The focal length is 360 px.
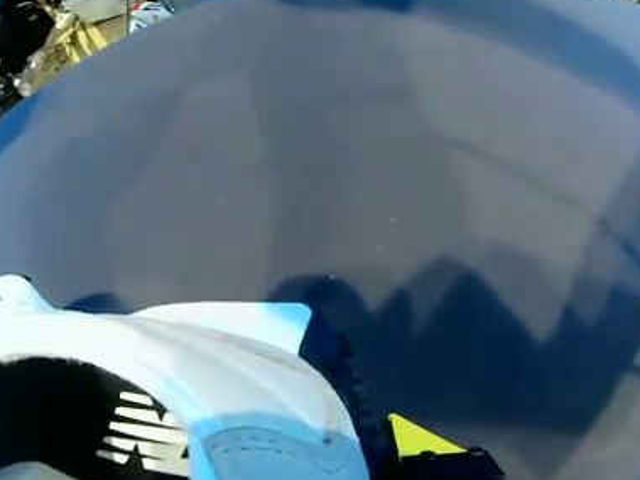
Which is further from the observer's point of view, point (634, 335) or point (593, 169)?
point (593, 169)

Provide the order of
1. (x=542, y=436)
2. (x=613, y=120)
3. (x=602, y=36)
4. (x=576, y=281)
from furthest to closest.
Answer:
(x=602, y=36)
(x=613, y=120)
(x=576, y=281)
(x=542, y=436)

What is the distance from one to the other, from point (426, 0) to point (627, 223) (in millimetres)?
272

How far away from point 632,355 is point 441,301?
0.17 m

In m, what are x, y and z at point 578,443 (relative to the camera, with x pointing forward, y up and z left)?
(0.177, -0.145, -0.186)

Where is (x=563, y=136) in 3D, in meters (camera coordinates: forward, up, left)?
(0.235, 0.092, -0.194)

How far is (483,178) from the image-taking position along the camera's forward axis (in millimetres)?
231

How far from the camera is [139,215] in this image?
9.73 inches

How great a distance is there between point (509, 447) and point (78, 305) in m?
0.34

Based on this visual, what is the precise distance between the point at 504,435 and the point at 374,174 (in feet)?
0.65

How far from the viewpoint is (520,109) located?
0.24 m

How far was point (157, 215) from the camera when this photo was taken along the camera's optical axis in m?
0.24

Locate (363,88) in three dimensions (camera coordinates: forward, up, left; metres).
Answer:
(0.255, 0.116, -0.031)

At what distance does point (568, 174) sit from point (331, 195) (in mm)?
185

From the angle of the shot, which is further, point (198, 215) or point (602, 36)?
point (602, 36)

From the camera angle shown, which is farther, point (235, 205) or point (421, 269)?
point (235, 205)

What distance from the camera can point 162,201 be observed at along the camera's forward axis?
247 millimetres

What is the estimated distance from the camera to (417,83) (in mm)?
254

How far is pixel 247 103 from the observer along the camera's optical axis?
0.26 m

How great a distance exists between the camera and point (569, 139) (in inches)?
9.21

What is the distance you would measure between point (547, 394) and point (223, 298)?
231 millimetres

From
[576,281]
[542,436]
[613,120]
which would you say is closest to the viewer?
[542,436]

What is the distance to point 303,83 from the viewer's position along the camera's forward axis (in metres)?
0.26
